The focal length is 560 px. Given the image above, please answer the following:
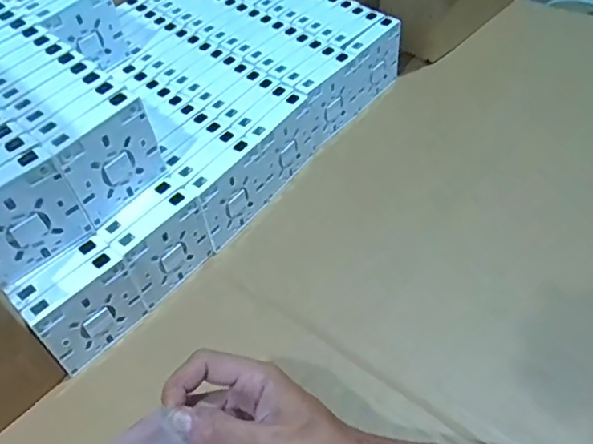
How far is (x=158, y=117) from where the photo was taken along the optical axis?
583 millimetres

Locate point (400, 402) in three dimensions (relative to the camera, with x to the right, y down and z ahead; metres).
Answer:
(0.085, 0.149, 0.454)

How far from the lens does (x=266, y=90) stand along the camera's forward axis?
1.989ft

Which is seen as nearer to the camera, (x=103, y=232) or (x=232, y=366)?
(x=232, y=366)

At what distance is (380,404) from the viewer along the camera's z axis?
1.498 feet

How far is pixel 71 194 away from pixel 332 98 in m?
0.31

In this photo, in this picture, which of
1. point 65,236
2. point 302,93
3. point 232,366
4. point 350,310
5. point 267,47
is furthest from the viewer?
point 267,47

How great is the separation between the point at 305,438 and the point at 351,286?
0.22 m

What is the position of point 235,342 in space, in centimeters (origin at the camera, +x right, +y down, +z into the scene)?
(-5.6, 11.1, 50.9)

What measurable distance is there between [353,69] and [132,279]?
341mm

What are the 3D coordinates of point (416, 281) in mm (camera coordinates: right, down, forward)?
(116, 58, 533)

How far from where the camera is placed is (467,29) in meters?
0.88

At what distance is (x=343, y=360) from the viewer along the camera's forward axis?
18.99 inches

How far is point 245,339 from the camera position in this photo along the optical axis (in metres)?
0.51

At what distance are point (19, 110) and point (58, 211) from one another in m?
0.09

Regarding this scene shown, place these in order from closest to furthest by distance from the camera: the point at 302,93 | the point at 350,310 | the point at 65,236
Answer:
1. the point at 65,236
2. the point at 350,310
3. the point at 302,93

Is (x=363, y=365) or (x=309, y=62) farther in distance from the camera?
(x=309, y=62)

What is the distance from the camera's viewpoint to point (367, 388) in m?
0.46

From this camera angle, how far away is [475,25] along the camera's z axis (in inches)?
34.40

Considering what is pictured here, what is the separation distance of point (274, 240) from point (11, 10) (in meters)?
0.35

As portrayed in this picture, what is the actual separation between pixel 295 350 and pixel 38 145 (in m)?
0.27

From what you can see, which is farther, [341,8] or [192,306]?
[341,8]

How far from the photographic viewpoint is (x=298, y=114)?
1.948ft
